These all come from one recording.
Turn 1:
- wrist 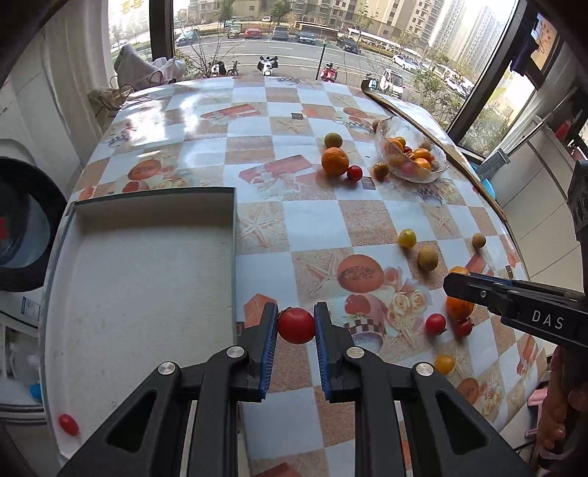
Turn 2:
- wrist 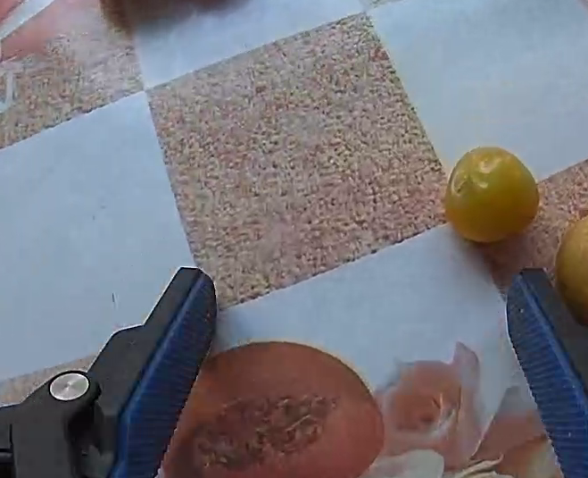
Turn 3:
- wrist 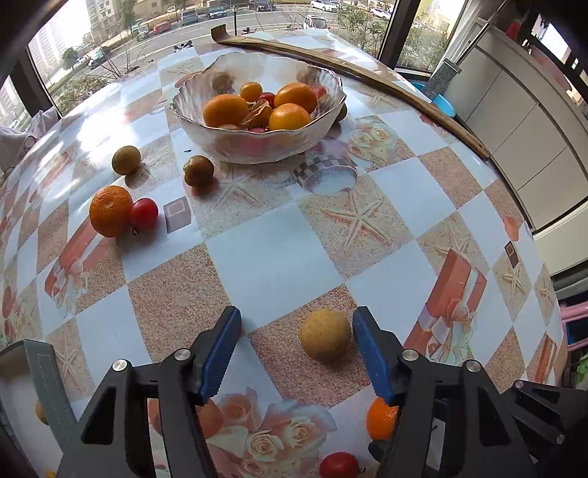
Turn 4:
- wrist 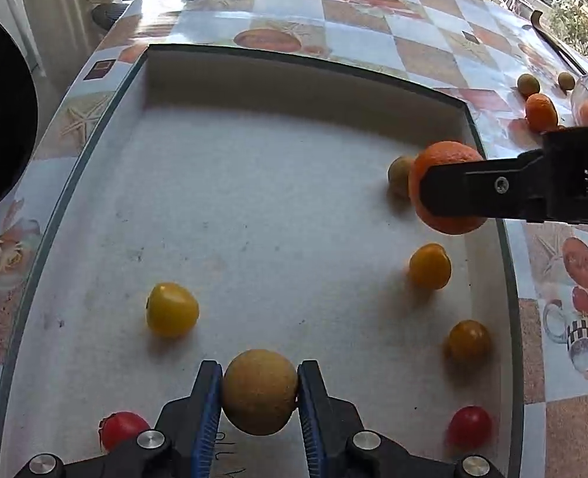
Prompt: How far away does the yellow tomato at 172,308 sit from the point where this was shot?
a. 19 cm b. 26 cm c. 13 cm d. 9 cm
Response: c

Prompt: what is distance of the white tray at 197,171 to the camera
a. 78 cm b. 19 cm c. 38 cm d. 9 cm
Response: b

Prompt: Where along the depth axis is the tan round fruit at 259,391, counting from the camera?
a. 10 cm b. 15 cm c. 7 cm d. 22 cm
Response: a

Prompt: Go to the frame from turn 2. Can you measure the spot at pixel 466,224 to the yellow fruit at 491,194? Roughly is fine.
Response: 1 cm.

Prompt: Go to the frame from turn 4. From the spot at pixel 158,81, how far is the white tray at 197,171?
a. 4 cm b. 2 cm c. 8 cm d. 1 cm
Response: c

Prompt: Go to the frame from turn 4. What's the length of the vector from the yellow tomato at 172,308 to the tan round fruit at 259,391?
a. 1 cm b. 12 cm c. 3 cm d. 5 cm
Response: d

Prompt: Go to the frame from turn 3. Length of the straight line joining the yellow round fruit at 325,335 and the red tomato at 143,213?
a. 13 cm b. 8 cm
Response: a

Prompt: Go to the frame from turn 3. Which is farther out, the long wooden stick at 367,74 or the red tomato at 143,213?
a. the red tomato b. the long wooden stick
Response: b

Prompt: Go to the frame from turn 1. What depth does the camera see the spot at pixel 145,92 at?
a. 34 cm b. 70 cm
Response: a

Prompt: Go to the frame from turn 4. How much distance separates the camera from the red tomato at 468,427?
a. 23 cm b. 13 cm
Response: b

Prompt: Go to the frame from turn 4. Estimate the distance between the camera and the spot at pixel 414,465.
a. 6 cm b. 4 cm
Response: a

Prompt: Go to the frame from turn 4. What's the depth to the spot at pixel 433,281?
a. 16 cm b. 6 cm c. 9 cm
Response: a

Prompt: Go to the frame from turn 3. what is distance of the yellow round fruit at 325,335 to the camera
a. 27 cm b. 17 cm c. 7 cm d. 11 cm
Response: d

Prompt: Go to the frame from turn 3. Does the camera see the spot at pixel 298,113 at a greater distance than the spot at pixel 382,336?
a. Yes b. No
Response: a

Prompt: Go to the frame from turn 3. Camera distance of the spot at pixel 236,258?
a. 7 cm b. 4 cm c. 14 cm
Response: c

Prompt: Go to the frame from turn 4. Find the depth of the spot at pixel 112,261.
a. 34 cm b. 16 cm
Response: b

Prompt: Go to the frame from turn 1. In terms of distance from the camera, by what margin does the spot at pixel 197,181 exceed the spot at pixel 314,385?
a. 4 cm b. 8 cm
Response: b

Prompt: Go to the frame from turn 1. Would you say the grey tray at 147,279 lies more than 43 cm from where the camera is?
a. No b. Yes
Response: a

